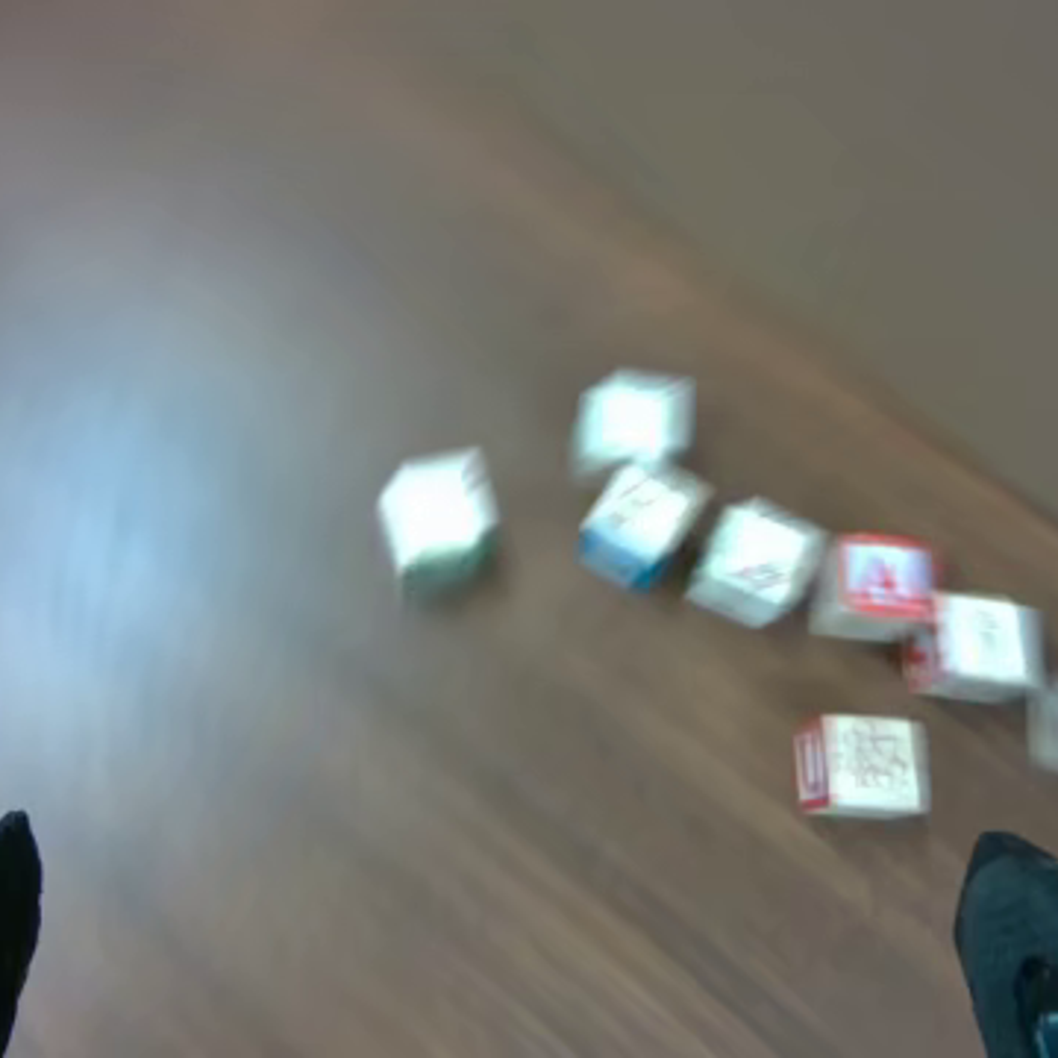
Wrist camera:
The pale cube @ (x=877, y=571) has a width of 0.037 metres.
